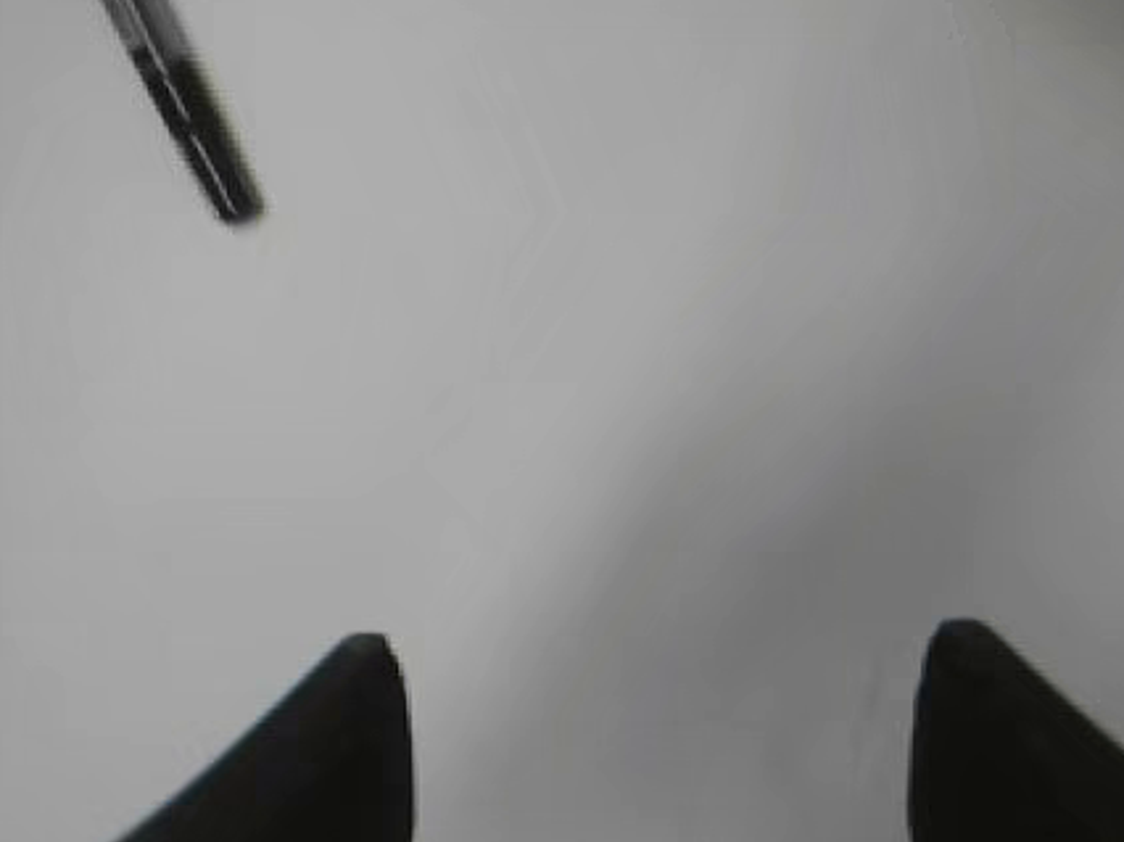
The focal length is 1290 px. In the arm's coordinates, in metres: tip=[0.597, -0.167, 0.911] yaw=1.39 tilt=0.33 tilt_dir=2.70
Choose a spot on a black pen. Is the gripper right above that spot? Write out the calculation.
Black pen: at (146, 35)
Going straight down, the gripper lands at: (599, 521)
Offset right in the picture ≈ -0.077 m
Offset up in the picture ≈ 0.089 m
Picture right, in the arm's axes = (cos(yaw), sin(yaw)) = (cos(1.39), sin(1.39)) = (0.180, 0.984)
Picture up, in the arm's axes = (-sin(yaw), cos(yaw)) = (-0.984, 0.180)
Move = offset right × picture right + offset up × picture up = -0.077 × (0.180, 0.984) + 0.089 × (-0.984, 0.180) = (-0.101, -0.060) m
New position = tip + move = (0.597, -0.167) + (-0.101, -0.060) = (0.496, -0.227) m
Distance to move = √((-0.101)² + (-0.060)²) = 0.117 m
Lined up (within 0.02 m)? 0.117 ≥ 0.02, so no
